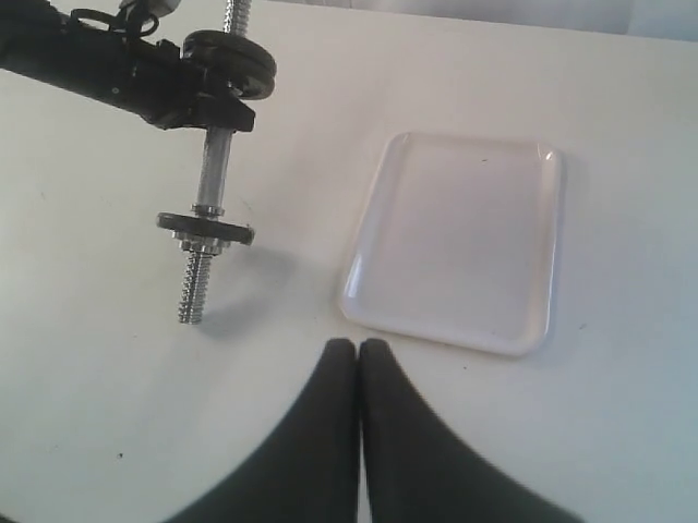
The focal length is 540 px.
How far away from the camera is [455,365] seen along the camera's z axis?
49.7 cm

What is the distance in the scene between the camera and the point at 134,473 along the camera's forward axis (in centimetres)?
47.8

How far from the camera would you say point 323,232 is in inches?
23.70

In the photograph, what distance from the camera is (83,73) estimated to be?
15.76 inches

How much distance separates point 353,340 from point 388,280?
74mm

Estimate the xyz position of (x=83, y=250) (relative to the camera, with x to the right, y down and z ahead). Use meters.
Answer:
(-0.308, 0.013, 0.632)

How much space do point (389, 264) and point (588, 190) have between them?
23.4 centimetres

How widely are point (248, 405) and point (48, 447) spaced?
7.41 inches

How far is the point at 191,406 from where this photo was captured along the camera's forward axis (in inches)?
19.94

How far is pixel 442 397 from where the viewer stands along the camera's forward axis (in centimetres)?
48.2

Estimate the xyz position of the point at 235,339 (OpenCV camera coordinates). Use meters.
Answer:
(-0.113, 0.101, 0.541)

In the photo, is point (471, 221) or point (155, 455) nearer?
point (155, 455)

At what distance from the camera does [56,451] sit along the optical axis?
498 millimetres

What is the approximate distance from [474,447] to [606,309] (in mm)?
184

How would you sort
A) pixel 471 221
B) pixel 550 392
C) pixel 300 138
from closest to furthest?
pixel 550 392 → pixel 471 221 → pixel 300 138

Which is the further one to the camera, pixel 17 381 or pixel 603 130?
pixel 603 130

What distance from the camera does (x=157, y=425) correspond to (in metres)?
0.500

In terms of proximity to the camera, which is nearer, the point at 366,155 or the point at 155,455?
the point at 155,455

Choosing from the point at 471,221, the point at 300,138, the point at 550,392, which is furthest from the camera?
the point at 300,138

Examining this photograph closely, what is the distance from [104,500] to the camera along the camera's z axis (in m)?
0.468

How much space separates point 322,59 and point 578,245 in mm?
444

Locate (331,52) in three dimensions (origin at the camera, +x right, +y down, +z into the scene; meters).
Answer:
(-0.024, -0.272, 0.785)

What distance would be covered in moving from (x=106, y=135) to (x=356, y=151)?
0.353 metres
